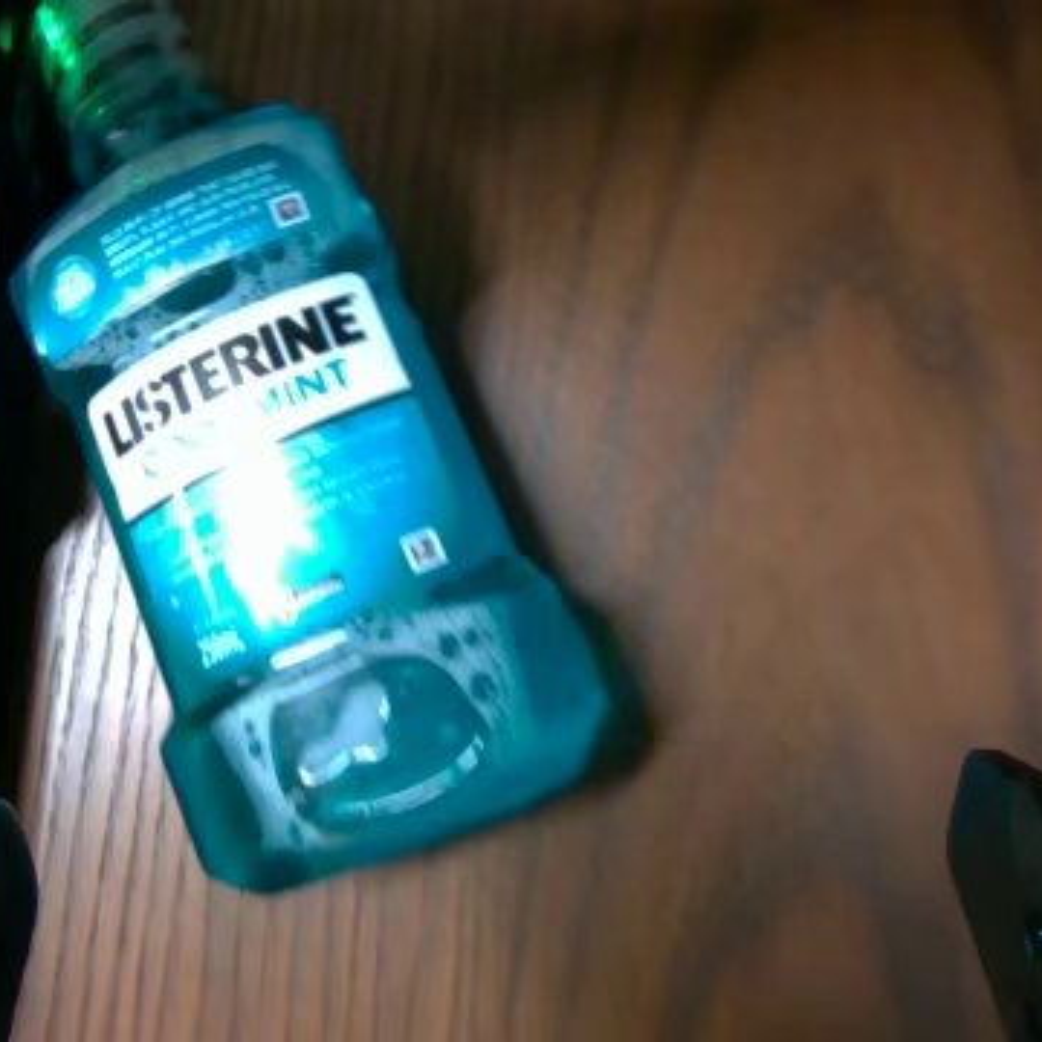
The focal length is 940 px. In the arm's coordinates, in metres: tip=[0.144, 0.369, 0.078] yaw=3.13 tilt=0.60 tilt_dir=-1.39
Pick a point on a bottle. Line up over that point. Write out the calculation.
Bottle: pixel (395, 699)
Going straight down, the gripper lands at: (506, 788)
Gap right in the picture ≈ -0.018 m
Gap up in the picture ≈ 0.014 m
Picture right, in the arm's axes = (cos(yaw), sin(yaw)) = (cos(3.13), sin(3.13)) = (-1.000, 0.012)
Picture up, in the arm's axes = (-sin(yaw), cos(yaw)) = (-0.012, -1.000)
Move = gap right · picture right + gap up · picture up = -0.018 · (-1.000, 0.012) + 0.014 · (-0.012, -1.000) = (0.018, -0.014) m
Goal = tip + move = (0.144, 0.369) + (0.018, -0.014) = (0.162, 0.355) m
Length of the move = √(0.018² + (-0.014)²) = 0.023 m
Lined up already (within 0.02 m)? 0.023 ≥ 0.02, so no
